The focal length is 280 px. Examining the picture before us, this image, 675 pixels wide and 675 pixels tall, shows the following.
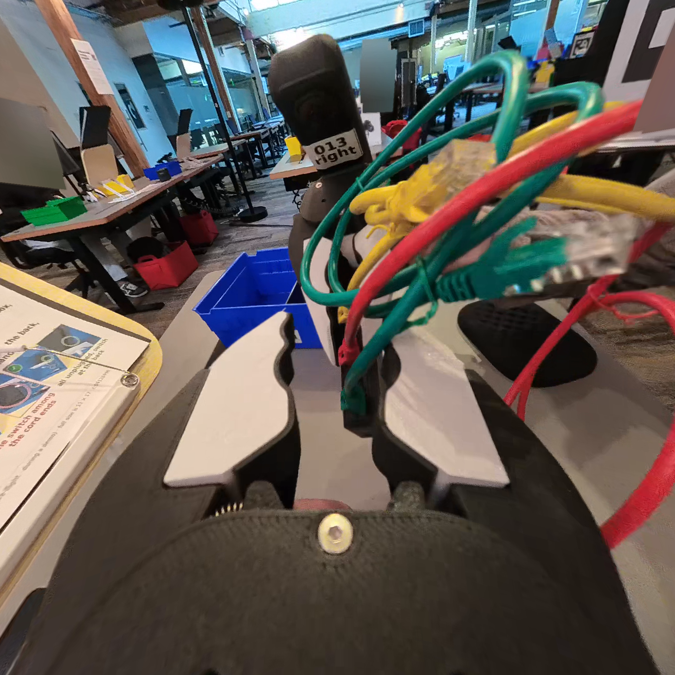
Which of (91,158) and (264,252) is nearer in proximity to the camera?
(264,252)

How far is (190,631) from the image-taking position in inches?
1.54

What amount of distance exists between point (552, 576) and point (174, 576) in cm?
6.1

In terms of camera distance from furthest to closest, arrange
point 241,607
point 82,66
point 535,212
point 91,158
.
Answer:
point 82,66, point 91,158, point 535,212, point 241,607

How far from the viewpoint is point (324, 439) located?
1.184 feet

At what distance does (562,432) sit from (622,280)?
0.194 m

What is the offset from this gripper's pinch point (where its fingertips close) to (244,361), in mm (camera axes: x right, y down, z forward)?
(-31, 18, -48)

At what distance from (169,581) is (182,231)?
12.183ft

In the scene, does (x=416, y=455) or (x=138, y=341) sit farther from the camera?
(x=138, y=341)

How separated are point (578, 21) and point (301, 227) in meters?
7.018

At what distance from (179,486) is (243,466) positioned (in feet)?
0.043

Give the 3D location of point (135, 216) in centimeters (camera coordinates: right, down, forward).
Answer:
(-147.7, -88.4, 206.7)

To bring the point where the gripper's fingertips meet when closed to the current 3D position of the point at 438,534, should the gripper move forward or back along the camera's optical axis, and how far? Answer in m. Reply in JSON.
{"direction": "back", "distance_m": 0.094}

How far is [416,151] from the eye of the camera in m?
0.163

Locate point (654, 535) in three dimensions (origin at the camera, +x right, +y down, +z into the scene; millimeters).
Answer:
(269, 169, 241)

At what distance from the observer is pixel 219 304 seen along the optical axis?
515 millimetres

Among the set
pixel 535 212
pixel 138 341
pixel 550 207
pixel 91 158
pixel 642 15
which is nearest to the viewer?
pixel 535 212

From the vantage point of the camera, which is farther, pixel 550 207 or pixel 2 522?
pixel 550 207

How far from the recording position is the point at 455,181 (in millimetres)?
74

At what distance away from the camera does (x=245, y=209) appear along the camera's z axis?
12.577ft

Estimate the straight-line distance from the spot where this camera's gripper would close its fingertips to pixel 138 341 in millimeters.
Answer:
232

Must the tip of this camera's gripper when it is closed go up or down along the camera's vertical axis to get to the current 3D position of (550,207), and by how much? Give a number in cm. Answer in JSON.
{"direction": "up", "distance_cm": 15.9}

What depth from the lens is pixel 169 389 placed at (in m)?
0.478

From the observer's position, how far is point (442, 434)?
71 millimetres

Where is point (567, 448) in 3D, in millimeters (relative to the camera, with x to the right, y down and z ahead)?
(246, 119, 303)

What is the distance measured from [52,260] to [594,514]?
10.390 ft

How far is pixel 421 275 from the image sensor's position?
0.087 m
